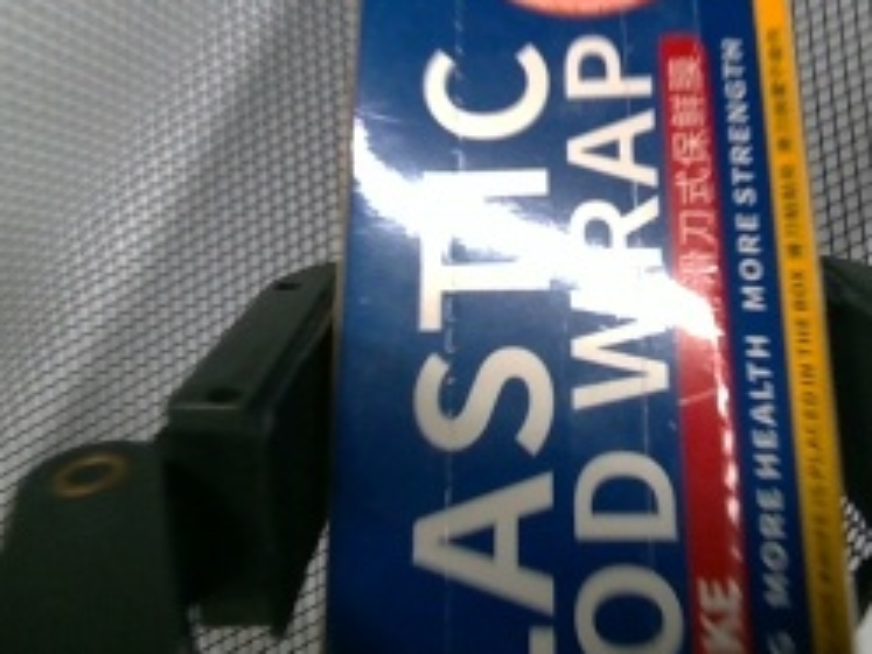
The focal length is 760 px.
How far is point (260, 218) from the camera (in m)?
0.197
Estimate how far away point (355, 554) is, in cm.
6.7
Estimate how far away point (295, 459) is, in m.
0.070
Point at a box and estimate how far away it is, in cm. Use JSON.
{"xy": [586, 487], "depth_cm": 6.6}
